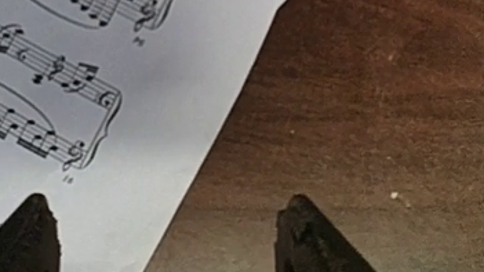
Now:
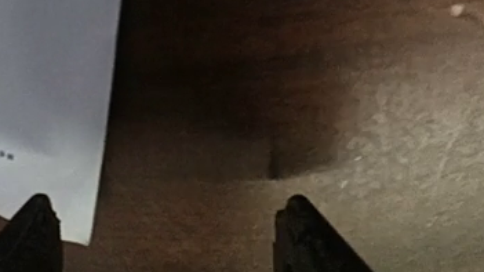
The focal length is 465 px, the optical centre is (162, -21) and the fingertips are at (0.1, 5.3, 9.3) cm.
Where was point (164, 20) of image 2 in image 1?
[226, 172]
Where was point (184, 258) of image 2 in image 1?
out of view
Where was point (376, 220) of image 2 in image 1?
out of view
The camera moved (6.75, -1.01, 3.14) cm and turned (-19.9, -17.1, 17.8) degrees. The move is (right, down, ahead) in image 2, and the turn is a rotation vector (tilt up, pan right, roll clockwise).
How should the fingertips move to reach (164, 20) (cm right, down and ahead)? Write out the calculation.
Match in image 1: (226, 172)
Lens distortion: large, but it has little effect on this depth
With the camera's turn undone = (226, 172) rotated by (19.9, 17.1, -17.8) degrees = (402, -39)
Shift in x = 402 - 164 = 238 px
Pixels from centre = 402 - 162 = 240 px
Depth = (focal length × move right - pixels from centre × move ahead) / shift = (465 × 6.75 - 240 × 3.14) / 238 = (3138.75 - 753.6) / 238 = 2385.15 / 238 = 10.0 cm
Right of the camera = (x - centre x) × depth / focal length = (164 - 162) × 10.0 / 465 = 0.0 cm
Down from the camera = (y - centre y) × depth / focal length = (20 - (-21)) × 10.0 / 465 = 0.9 cm
From the fingertips = (right, down, depth) - fingertips = (0.0, 0.9, 10.0) - (0.1, 5.3, 9.3) = (-0.1, -4.4, 0.7) cm
Is that point where the fingertips would close? no
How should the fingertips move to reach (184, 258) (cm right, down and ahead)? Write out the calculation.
Match in image 1: out of view, so can't triangulate
Depth by eye ≈ 11.5 cm
Right of the camera ≈ 0.6 cm
Down from the camera ≈ 7.9 cm
From the fingertips = (right, down, depth) - fingertips = (0.6, 7.9, 11.5) - (0.1, 5.3, 9.3) = (0.5, 2.6, 2.2) cm
Is that point where the fingertips would close? no
